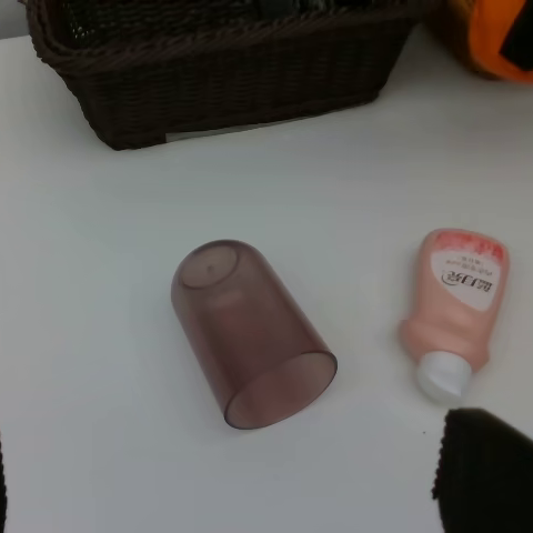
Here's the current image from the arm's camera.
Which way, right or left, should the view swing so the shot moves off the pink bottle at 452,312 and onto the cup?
left
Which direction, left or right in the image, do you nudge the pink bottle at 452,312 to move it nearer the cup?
left
